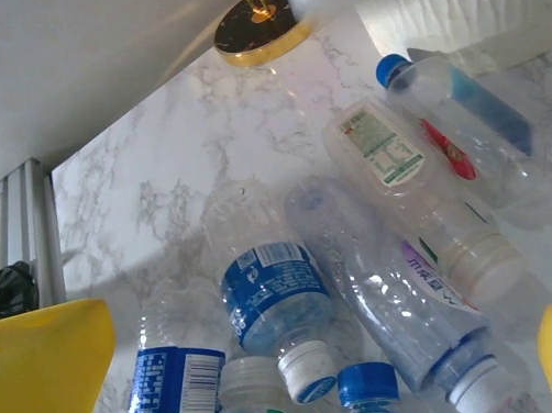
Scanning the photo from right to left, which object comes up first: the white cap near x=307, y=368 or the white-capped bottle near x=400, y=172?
the white-capped bottle

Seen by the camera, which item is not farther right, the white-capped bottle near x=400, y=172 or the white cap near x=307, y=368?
the white cap

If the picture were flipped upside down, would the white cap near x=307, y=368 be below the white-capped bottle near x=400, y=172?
no

